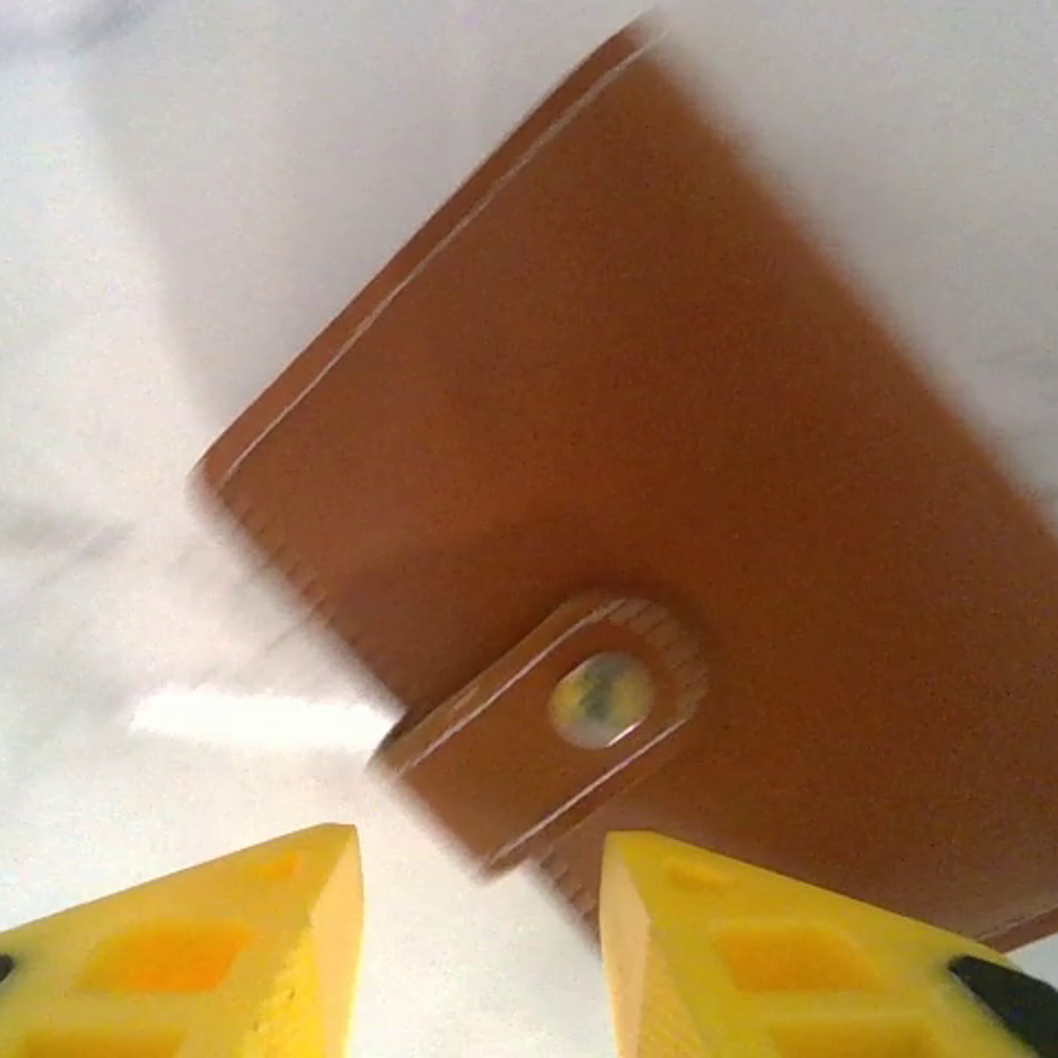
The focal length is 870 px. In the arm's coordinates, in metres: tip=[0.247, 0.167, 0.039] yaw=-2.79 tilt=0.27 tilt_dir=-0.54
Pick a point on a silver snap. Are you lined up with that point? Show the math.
Silver snap: at (602, 699)
Going straight down, the gripper lands at: (498, 821)
Gap right in the picture ≈ 0.013 m
Gap up in the picture ≈ 0.017 m
Picture right, in the arm's axes = (cos(yaw), sin(yaw)) = (cos(-2.79), sin(-2.79)) = (-0.939, -0.344)
Picture up, in the arm's axes = (-sin(yaw), cos(yaw)) = (0.344, -0.939)
Move = gap right × picture right + gap up × picture up = 0.013 × (-0.939, -0.344) + 0.017 × (0.344, -0.939) = (-0.006, -0.020) m
Goal = tip + move = (0.247, 0.167) + (-0.006, -0.020) = (0.241, 0.147) m
Distance to move = √((-0.006)² + (-0.020)²) = 0.021 m
Lined up (within 0.02 m)? 0.021 ≥ 0.02, so no
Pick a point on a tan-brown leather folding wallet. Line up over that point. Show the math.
Tan-brown leather folding wallet: at (490, 508)
Going straight down, the gripper lands at: (498, 821)
Gap right in the picture ≈ -0.001 m
Gap up in the picture ≈ 0.037 m
Picture right, in the arm's axes = (cos(yaw), sin(yaw)) = (cos(-2.79), sin(-2.79)) = (-0.939, -0.344)
Picture up, in the arm's axes = (-sin(yaw), cos(yaw)) = (0.344, -0.939)
Move = gap right × picture right + gap up × picture up = -0.001 × (-0.939, -0.344) + 0.037 × (0.344, -0.939) = (0.014, -0.034) m
Goal = tip + move = (0.247, 0.167) + (0.014, -0.034) = (0.261, 0.133) m
Distance to move = √(0.014² + (-0.034)²) = 0.037 m
Already lined up (within 0.02 m)? 0.037 ≥ 0.02, so no
